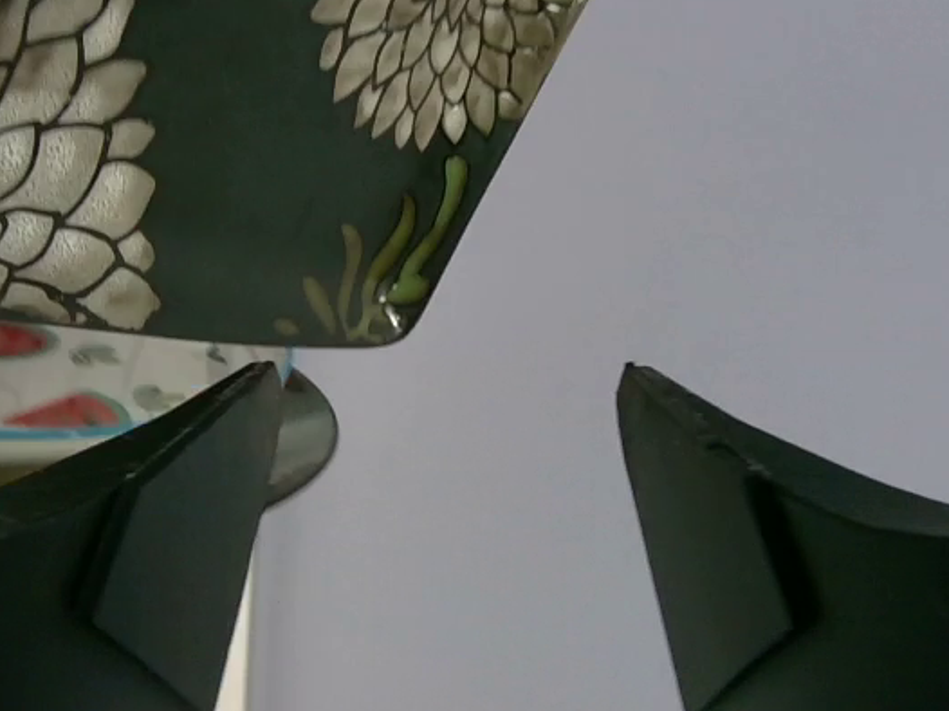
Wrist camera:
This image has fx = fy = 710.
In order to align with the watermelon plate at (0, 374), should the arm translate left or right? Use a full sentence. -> To bring the tool in line with the watermelon plate at (0, 374), nudge it left.
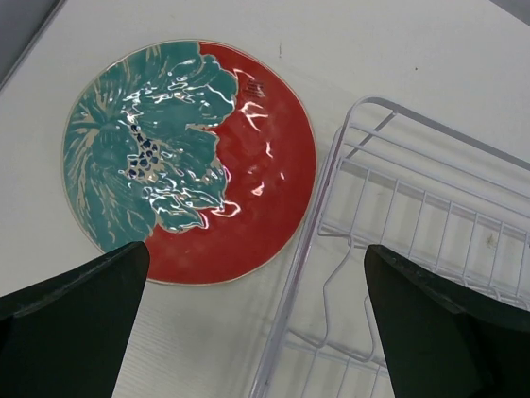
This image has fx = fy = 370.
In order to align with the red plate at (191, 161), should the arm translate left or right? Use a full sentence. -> To bring the tool in line with the red plate, nudge it left.
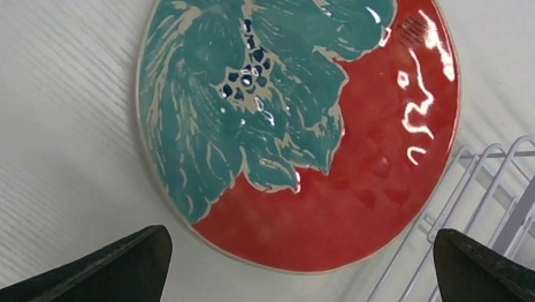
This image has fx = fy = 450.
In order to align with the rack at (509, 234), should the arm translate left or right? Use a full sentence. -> To bring the tool in line with the rack at (509, 234), nudge it right.
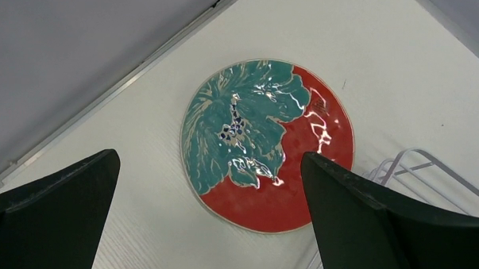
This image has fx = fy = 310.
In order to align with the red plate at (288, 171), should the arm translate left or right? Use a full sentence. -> To bring the tool in line with the red plate at (288, 171), nudge it right.
